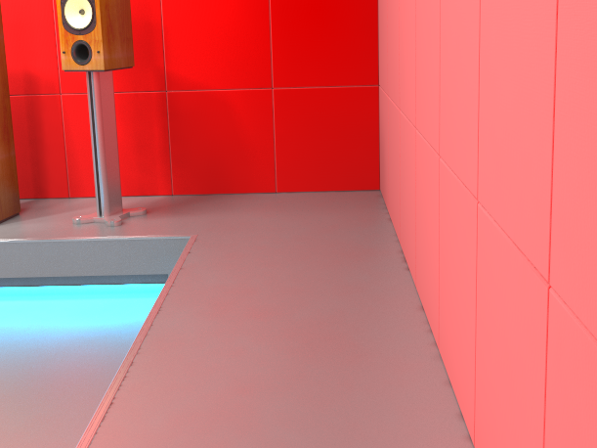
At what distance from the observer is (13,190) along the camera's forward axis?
3809mm

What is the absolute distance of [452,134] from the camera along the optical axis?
187 cm

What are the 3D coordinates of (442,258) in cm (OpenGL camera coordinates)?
(35, -8, -210)

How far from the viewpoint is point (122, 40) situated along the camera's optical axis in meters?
3.57

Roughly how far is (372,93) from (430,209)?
1.84m

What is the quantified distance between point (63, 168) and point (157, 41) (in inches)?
30.1

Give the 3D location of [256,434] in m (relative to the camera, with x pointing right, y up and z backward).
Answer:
(-0.09, -0.44, -1.81)

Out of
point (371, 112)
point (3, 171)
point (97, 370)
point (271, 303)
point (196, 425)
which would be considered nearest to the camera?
point (196, 425)

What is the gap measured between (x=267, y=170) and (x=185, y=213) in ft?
1.74

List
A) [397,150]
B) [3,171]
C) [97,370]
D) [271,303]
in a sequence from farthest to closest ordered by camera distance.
[3,171] → [397,150] → [97,370] → [271,303]

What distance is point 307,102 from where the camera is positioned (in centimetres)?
406

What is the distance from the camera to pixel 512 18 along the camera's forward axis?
1.27 meters

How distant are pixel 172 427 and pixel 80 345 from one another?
1243mm

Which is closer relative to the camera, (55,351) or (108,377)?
(108,377)

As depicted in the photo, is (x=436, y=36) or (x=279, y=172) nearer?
(x=436, y=36)

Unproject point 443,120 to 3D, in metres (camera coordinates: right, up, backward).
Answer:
(0.34, 0.24, -2.01)

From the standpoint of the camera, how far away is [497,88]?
139 cm

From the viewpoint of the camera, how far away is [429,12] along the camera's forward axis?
7.19 ft

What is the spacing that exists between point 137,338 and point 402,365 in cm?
72

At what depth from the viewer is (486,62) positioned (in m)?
1.48

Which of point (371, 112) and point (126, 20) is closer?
point (126, 20)

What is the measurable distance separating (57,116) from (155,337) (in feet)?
6.75

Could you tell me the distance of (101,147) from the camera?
3.61m
